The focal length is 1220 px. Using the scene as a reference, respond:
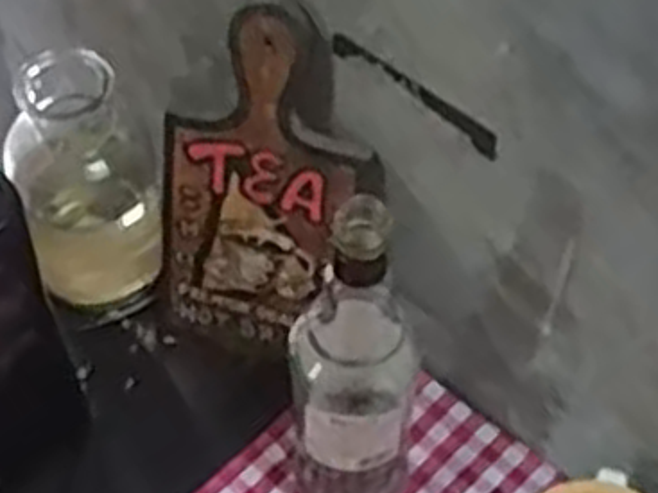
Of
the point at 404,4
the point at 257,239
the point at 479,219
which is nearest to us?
the point at 404,4

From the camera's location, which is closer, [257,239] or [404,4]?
[404,4]

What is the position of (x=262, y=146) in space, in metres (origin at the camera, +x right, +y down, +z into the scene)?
(-0.043, -0.065, 0.789)

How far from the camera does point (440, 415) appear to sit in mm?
892

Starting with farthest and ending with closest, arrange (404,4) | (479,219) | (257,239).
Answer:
1. (257,239)
2. (479,219)
3. (404,4)

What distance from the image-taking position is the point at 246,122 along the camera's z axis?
78.1 centimetres

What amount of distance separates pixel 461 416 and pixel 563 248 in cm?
22.8

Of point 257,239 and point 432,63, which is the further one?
point 257,239

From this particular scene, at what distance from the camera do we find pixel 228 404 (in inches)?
34.83

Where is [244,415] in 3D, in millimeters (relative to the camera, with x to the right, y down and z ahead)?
(-60, 120, 878)

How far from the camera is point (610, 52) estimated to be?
58.6cm

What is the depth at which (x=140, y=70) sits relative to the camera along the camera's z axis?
0.938m

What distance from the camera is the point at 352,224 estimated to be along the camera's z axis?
2.052 ft

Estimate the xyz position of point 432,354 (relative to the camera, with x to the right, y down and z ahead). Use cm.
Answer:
(7.3, 7.6, 87.0)

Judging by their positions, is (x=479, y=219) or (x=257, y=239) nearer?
(x=479, y=219)

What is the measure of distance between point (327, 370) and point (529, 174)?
0.529ft

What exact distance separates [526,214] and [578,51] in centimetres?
13.4

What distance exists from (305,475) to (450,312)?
150 millimetres

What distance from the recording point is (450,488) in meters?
0.846

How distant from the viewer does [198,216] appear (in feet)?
2.778

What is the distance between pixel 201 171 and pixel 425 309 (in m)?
0.179

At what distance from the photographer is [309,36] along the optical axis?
28.83 inches

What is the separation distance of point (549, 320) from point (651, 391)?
2.95 inches
